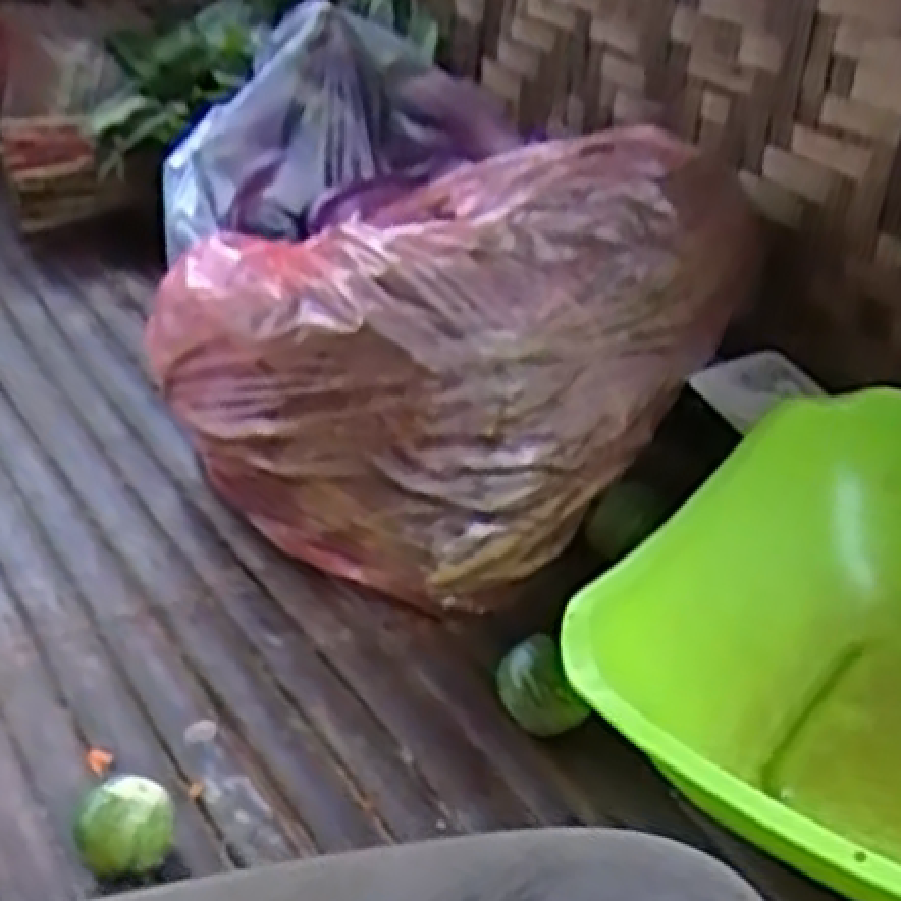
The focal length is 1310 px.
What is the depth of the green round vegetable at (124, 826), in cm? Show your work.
Opposite edges: (123, 774), (123, 876)
Actual size ≈ 4.0 cm
Size in the image = 876 − 774 = 102 px
Distance from the camera = focal length × actual size ÷ size in the image = 1310 × 4.0 ÷ 102 = 51.4 cm
